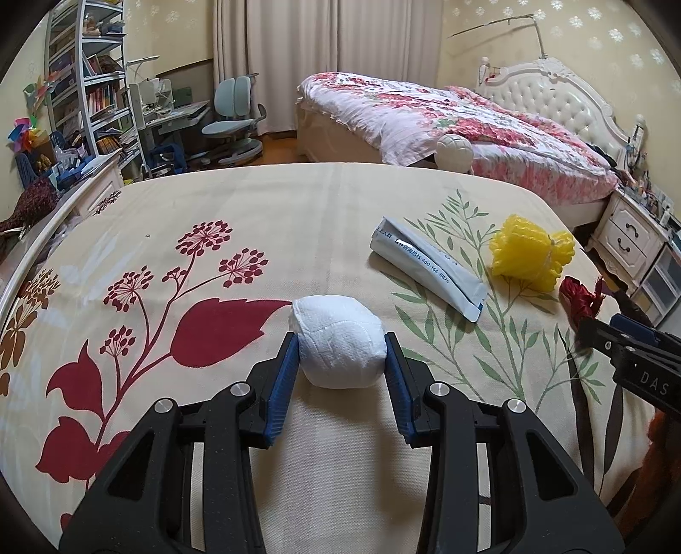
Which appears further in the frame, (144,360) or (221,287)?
(221,287)

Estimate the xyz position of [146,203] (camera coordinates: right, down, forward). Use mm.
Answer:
(-267, -98, 277)

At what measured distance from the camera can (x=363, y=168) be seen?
324 millimetres

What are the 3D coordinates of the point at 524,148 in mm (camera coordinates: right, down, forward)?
(596, -413, 628)

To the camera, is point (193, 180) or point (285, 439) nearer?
point (285, 439)

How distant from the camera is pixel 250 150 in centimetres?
203.0

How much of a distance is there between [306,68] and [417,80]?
1319 mm

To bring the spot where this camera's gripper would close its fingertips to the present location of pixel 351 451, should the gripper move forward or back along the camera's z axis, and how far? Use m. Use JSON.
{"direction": "back", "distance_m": 0.028}

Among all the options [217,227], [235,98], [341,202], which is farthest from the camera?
[235,98]

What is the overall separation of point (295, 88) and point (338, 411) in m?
2.86

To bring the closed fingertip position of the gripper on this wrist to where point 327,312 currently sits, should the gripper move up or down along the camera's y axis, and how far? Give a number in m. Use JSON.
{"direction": "up", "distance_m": 0.018}

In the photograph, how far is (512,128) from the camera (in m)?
0.79

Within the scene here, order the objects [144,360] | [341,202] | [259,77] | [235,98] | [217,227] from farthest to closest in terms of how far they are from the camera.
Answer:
[259,77], [235,98], [341,202], [217,227], [144,360]

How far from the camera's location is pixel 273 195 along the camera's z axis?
10.63 inches

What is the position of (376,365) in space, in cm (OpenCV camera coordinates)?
(1.4, 3.8, 10.4)

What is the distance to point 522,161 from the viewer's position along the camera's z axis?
23.60 inches

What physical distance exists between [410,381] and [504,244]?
142mm

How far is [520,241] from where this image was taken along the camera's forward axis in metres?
0.16

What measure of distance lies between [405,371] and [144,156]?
82.42 inches

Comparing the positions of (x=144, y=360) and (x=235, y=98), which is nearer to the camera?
(x=144, y=360)

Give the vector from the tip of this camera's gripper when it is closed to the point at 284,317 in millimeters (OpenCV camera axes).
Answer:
(-35, -9, 27)

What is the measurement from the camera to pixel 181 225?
0.23 m

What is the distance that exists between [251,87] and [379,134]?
74.47 inches

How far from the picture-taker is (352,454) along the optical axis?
10.2 cm

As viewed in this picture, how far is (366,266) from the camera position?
191mm

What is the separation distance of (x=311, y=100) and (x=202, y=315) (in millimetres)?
1518

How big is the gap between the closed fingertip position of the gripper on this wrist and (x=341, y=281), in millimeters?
58
